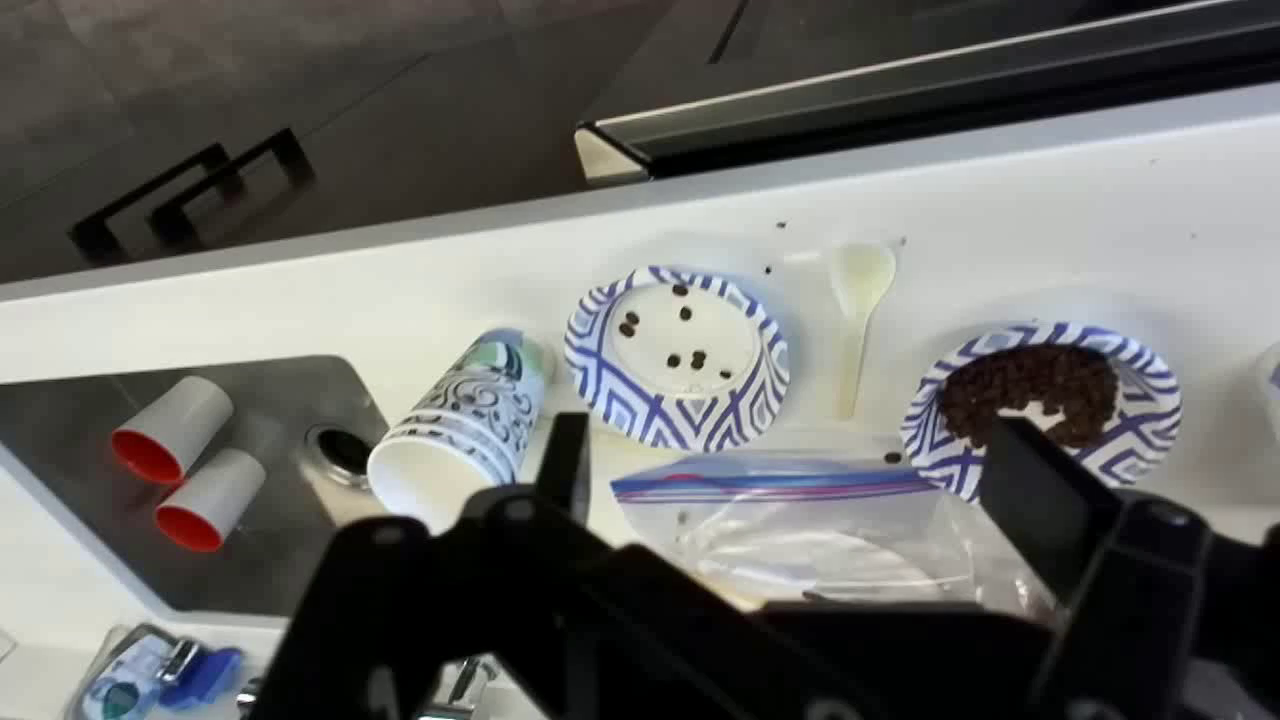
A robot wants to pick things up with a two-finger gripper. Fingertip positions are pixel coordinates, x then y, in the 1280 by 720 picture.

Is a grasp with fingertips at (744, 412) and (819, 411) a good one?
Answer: No

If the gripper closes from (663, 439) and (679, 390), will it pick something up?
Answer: Yes

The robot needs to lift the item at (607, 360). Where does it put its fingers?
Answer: [[725, 323], [805, 316]]

